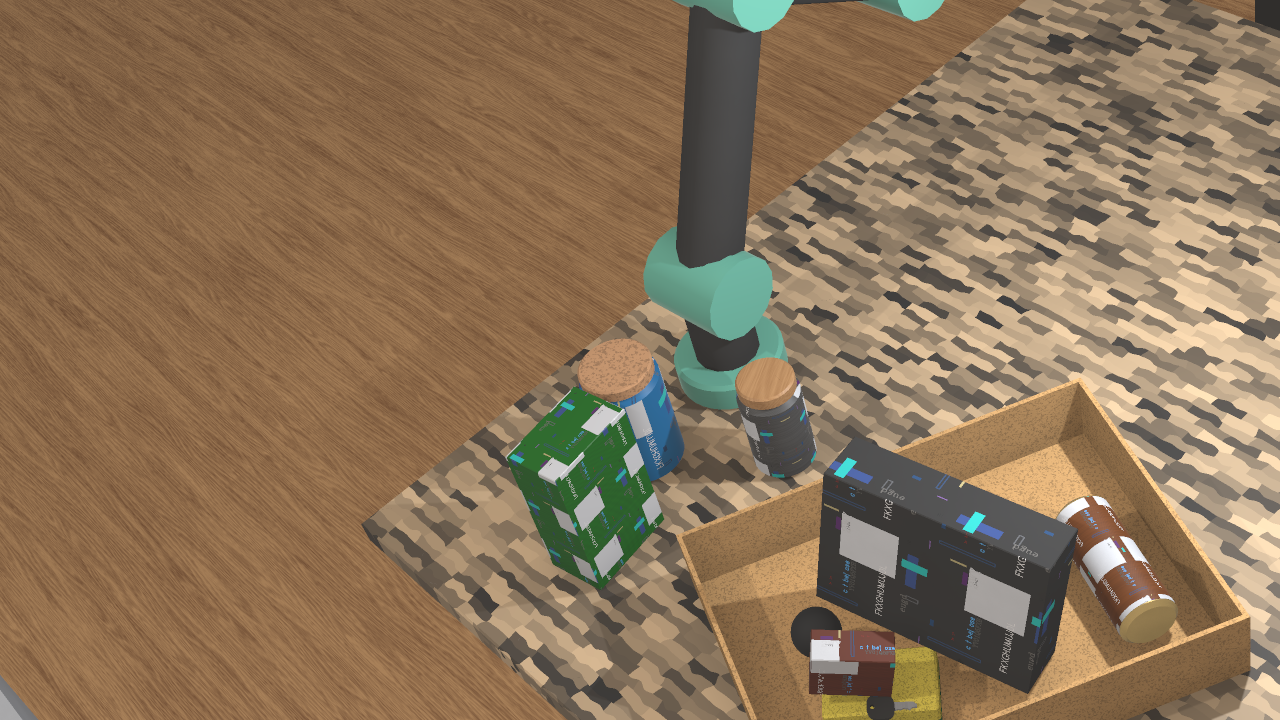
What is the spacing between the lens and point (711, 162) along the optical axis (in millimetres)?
1674

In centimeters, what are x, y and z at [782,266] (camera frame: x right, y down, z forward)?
(15.6, -10.3, 195.8)

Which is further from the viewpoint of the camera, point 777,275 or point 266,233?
point 266,233

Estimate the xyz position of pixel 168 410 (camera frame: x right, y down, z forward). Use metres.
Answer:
(-0.830, 0.089, 3.142)

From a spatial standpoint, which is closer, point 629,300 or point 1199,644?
point 1199,644

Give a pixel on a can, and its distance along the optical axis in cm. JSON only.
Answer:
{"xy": [1118, 571], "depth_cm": 150.9}

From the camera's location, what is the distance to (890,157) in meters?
2.042

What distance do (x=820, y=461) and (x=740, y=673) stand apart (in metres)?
0.253

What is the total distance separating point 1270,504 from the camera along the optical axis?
5.204ft

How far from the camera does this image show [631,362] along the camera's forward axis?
1.712 meters

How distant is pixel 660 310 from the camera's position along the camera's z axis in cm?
195.5

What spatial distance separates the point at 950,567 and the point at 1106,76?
822mm

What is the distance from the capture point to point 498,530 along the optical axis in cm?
178.7

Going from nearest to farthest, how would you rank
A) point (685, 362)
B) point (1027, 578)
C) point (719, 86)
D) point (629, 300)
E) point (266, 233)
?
1. point (1027, 578)
2. point (719, 86)
3. point (685, 362)
4. point (629, 300)
5. point (266, 233)

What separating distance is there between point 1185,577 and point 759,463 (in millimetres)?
415

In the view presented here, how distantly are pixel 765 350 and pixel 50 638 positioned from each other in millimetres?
1528

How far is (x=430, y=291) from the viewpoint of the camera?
319.7 centimetres

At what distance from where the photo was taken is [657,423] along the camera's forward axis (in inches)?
68.21
